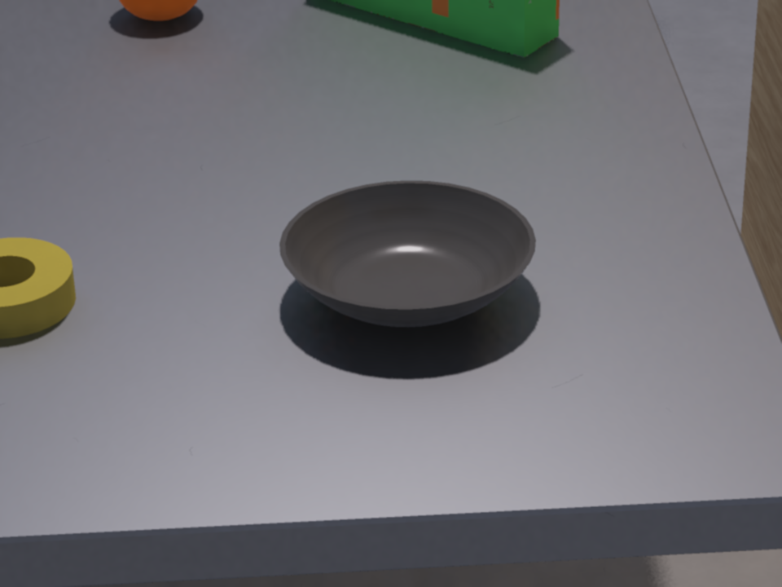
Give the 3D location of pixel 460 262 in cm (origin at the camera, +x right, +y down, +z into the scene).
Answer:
(3.7, -1.7, 114.1)

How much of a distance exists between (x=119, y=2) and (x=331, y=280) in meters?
0.408

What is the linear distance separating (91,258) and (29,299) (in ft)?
0.254

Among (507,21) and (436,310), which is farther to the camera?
(507,21)

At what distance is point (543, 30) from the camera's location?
54.04 inches

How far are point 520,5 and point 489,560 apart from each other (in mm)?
480

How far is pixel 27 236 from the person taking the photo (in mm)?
1184

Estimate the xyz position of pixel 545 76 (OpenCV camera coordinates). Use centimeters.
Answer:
(9.6, -13.5, 134.2)

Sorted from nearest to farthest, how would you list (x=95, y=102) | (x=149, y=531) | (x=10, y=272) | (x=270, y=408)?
(x=149, y=531), (x=270, y=408), (x=10, y=272), (x=95, y=102)

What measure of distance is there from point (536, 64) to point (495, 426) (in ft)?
1.306

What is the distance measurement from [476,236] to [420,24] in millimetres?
299

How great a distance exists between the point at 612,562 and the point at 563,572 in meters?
0.050

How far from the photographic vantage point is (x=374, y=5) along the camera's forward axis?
1.423m

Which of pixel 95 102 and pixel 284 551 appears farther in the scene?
pixel 95 102

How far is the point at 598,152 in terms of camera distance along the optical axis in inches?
49.34

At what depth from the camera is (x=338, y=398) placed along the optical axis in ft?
3.419

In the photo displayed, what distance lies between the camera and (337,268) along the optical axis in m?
1.134

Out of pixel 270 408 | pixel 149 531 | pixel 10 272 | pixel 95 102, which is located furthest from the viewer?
pixel 95 102

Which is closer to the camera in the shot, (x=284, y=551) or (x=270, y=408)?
(x=284, y=551)

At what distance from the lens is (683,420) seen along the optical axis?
1.020 m

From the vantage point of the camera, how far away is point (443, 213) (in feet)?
3.799

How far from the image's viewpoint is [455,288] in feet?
3.673

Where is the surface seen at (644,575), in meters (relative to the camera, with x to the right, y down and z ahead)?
(0.243, 0.270, 2.055)
